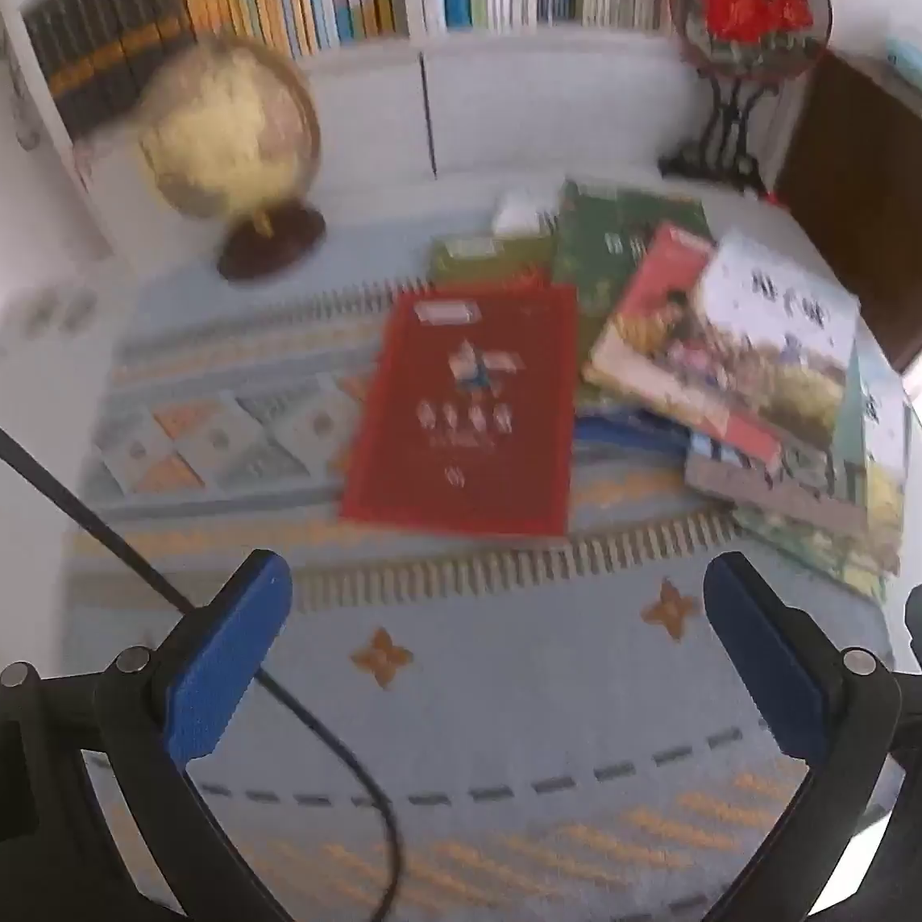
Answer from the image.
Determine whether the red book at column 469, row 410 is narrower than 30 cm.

yes

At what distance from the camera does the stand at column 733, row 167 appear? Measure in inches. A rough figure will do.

22 in

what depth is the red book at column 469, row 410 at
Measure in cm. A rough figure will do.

38 cm

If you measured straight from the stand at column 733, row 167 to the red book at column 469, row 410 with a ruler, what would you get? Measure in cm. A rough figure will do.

51 cm

